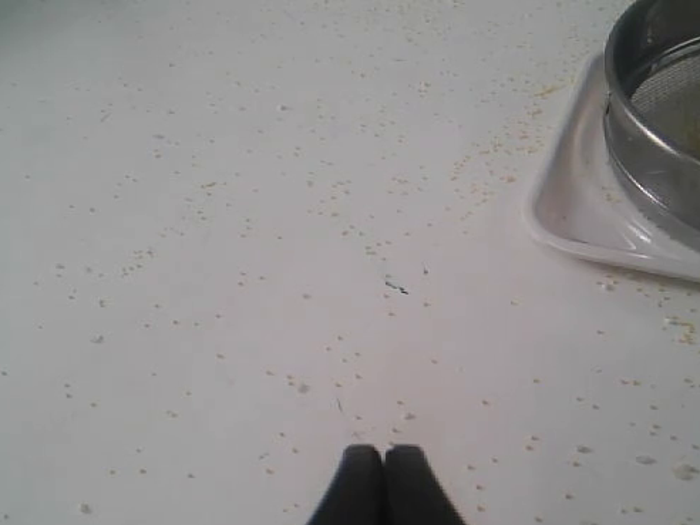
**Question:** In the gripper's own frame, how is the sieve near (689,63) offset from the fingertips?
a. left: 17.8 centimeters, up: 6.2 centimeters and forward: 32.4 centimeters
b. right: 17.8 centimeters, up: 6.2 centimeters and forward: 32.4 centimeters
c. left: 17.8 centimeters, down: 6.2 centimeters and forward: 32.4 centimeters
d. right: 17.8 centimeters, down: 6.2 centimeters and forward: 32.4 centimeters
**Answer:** b

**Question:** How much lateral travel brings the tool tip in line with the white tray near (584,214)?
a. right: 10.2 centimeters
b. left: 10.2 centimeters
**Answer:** a

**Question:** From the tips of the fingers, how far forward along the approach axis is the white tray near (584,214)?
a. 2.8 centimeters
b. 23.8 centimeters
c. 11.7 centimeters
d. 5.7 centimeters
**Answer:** b

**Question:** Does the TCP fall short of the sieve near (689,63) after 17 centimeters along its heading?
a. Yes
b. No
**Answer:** a

